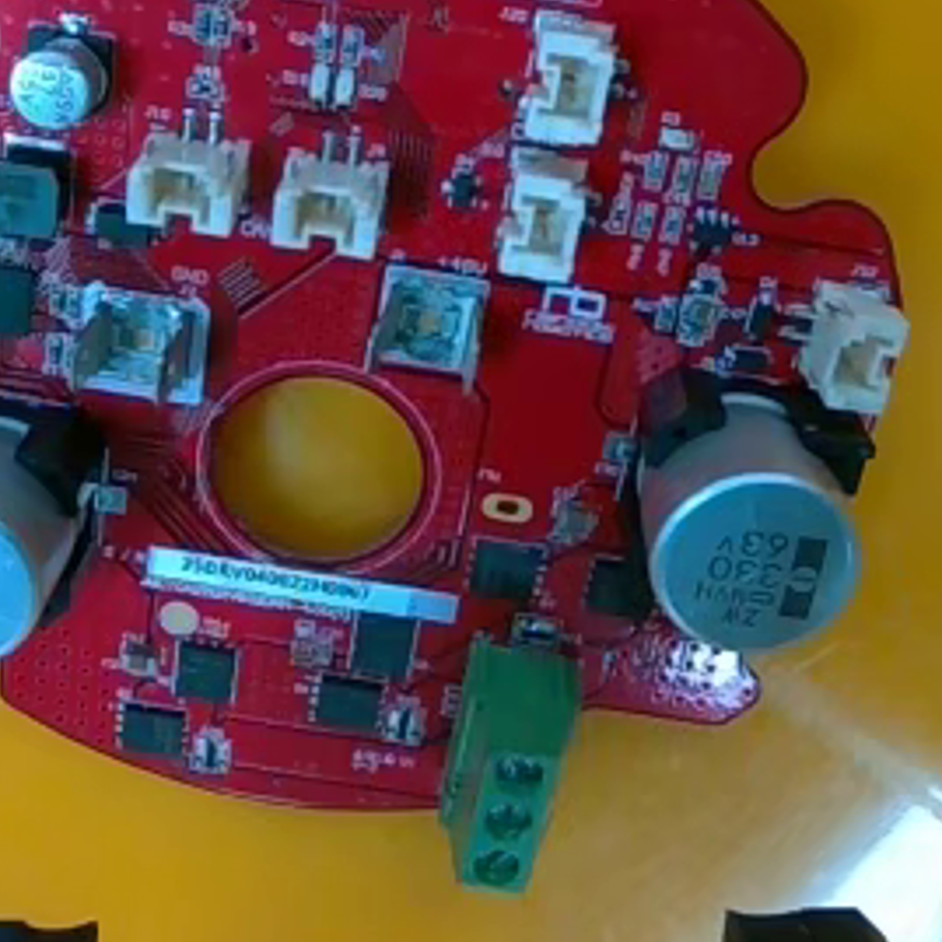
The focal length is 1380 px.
Prompt: Give the true size of the green connector block along its longest axis. (in centimetres)
Response: Roughly 2.0 cm at its longest.

Prompt: What distance separates the circuit board at column 506, row 155 from the green connector block at column 506, row 754 in centimetres?
Response: Estimated: 4.9 cm.

